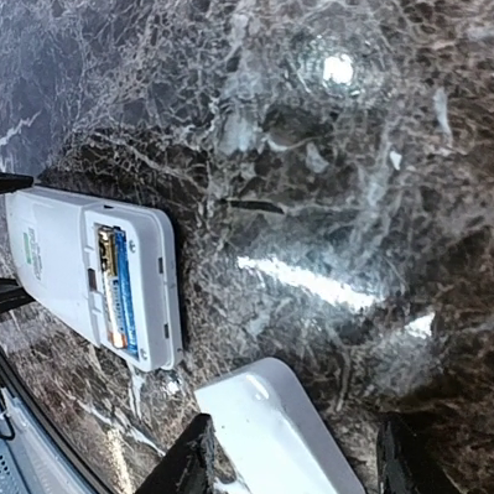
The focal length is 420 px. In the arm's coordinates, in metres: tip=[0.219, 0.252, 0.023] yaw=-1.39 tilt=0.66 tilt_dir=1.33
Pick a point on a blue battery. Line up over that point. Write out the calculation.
Blue battery: at (128, 315)
Going straight down, the gripper lands at: (328, 404)
Offset right in the image ~ -0.067 m
Offset up in the image ~ 0.013 m
Image right, in the arm's axes = (cos(yaw), sin(yaw)) = (cos(-1.39), sin(-1.39)) = (0.180, -0.984)
Image up, in the arm's axes = (-sin(yaw), cos(yaw)) = (0.984, 0.180)
Move = offset right * image right + offset up * image up = -0.067 * (0.180, -0.984) + 0.013 * (0.984, 0.180) = (0.001, 0.068) m
Target = tip + move = (0.219, 0.252) + (0.001, 0.068) = (0.220, 0.320) m
Length of the move = sqrt(0.001**2 + 0.068**2) = 0.068 m
Already lined up (within 0.02 m)? 0.068 >= 0.02, so no
